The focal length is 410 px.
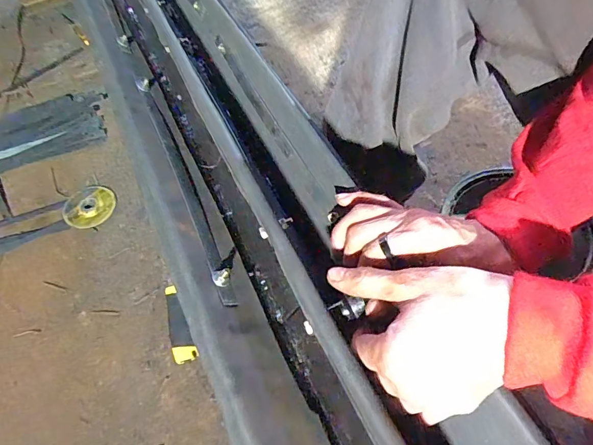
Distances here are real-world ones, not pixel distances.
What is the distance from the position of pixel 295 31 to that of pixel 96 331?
2.641 feet

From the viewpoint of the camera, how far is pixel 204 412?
0.557 meters

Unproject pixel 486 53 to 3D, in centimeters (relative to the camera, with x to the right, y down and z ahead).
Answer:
(18.0, -16.0, 38.4)

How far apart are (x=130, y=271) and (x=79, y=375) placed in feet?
0.560

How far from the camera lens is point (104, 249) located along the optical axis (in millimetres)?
716

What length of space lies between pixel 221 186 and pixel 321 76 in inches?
22.00

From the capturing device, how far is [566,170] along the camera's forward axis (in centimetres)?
28.3

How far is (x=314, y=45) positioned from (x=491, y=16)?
0.674 m

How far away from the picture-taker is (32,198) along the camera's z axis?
2.572 feet

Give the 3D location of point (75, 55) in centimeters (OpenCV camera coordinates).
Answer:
(-56.2, -42.6, 103.6)

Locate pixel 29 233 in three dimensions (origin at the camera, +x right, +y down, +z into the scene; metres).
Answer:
(-0.489, 0.020, 0.745)

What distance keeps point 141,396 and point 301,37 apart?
2.749ft

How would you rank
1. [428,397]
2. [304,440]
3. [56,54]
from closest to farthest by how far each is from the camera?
[428,397]
[304,440]
[56,54]

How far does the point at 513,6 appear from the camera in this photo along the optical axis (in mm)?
327

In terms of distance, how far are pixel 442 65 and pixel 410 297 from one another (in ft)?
0.891

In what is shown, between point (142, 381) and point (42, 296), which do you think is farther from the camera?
point (42, 296)

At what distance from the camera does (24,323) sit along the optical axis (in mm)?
657

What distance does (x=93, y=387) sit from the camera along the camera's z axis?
59.4cm

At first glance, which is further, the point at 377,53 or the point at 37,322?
the point at 37,322

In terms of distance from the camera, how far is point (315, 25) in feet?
3.376

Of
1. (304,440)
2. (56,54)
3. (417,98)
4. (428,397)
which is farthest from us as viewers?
(56,54)

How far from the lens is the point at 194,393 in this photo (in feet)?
1.881

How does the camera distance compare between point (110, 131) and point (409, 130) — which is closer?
point (409, 130)
